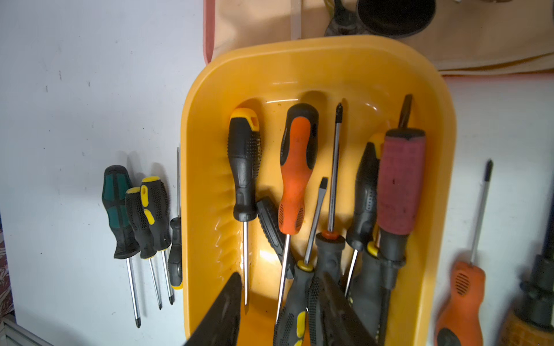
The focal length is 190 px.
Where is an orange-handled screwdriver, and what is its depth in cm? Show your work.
Location: (299, 144)
Edge pixels: (279, 310), (304, 103)
Size in pixels = √((304 - 279)² + (310 - 103)²) = 209 px
True size ≈ 17.4 cm
Depth = focal length × true size / size in pixels = 190 × 17.4 / 209 = 15.8 cm
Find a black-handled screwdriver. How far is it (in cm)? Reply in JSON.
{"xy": [116, 176], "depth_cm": 22.4}
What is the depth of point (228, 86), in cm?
14.7
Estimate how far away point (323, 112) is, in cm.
16.8
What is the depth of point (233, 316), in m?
0.081
